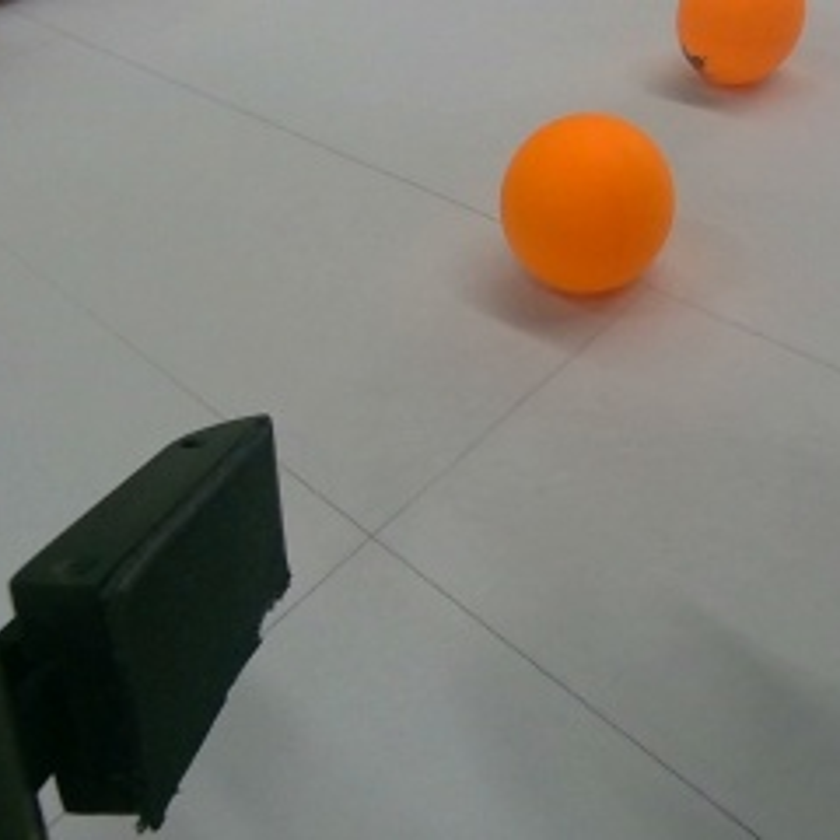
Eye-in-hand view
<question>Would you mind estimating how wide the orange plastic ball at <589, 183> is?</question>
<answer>About 1.5 inches</answer>
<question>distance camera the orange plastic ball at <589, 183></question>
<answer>About 6.3 inches</answer>
